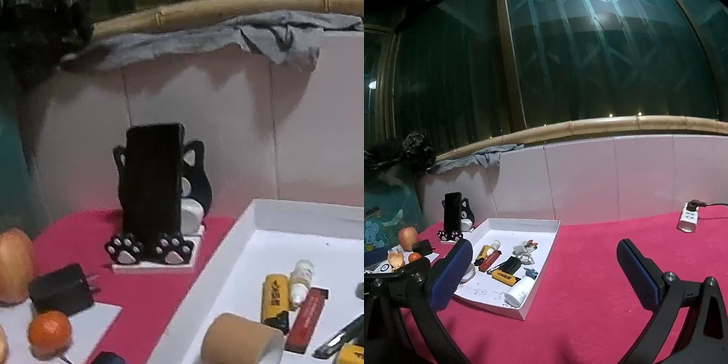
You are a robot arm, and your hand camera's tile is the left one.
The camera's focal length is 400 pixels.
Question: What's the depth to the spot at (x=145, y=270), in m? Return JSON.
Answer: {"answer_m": 0.459}

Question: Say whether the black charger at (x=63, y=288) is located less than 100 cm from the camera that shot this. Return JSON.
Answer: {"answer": true}

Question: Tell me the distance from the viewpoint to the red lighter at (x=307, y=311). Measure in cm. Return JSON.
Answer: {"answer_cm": 33.8}

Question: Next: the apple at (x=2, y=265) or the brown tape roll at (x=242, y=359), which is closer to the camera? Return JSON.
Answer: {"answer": "brown tape roll"}

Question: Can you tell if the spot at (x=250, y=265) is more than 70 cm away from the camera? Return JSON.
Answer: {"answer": false}

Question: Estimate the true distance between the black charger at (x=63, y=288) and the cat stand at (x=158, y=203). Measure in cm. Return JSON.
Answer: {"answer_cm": 14.7}

